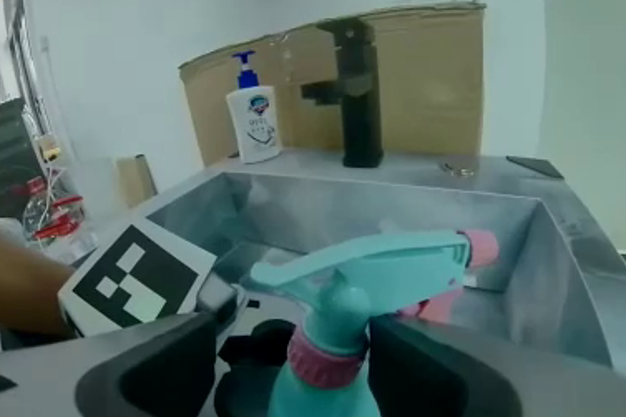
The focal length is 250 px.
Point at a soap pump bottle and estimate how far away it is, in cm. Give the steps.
Position in the image: (249, 122)
Edge pixels: (227, 110), (275, 104)
Span in pixels = sqrt((275 - 227)^2 + (110 - 104)^2) = 48 px
Actual span: about 7.6 cm
Depth = focal length * actual span / span in pixels = 250 * 7.6 / 48 = 39.6 cm
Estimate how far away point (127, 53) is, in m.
0.662
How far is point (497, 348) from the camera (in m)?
0.048
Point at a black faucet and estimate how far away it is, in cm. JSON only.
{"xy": [356, 110], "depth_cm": 28.8}
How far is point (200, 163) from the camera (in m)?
0.693
